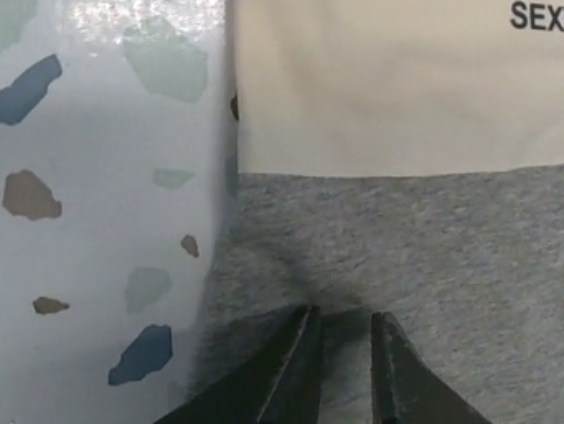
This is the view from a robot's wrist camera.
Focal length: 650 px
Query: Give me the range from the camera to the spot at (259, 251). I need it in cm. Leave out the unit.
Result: 14.6
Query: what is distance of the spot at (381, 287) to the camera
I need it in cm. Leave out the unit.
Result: 15.7
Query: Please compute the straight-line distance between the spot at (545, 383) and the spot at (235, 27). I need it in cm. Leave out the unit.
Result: 12.9
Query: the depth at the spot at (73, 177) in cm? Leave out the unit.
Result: 13.3
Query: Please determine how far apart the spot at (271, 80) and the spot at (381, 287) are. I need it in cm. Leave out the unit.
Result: 5.6
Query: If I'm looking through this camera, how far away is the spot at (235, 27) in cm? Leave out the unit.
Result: 13.8
